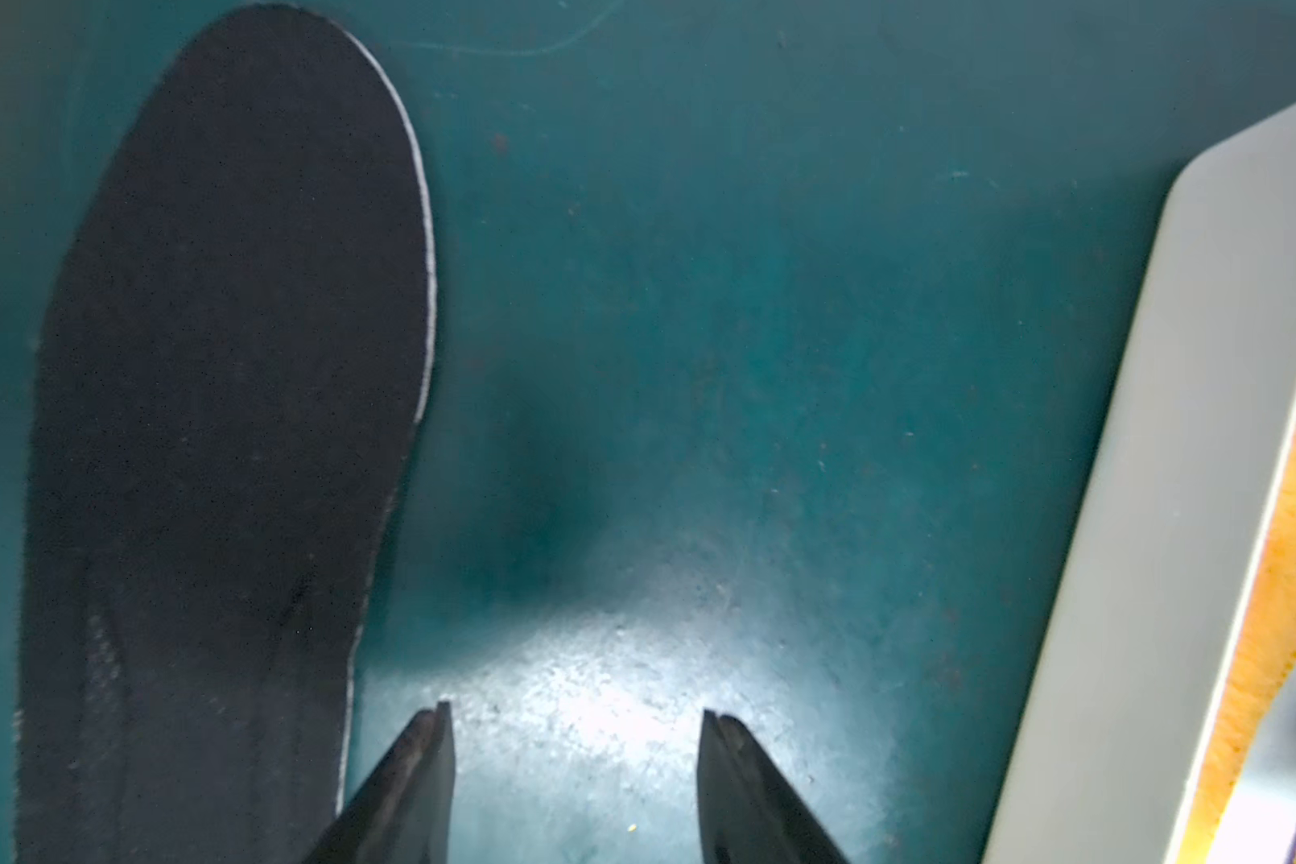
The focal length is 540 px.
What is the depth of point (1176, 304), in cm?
13.4
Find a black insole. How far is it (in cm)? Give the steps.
Location: (216, 473)
Edges: (31, 460), (394, 491)
Size in the image = √((394 − 31)² + (491 − 460)²) = 364 px
Physical size ≈ 8.1 cm
Distance from the camera = focal length × physical size ÷ size in the image = 540 × 8.1 ÷ 364 = 12.0 cm
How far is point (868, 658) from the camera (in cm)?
14.6
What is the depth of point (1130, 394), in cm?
14.1
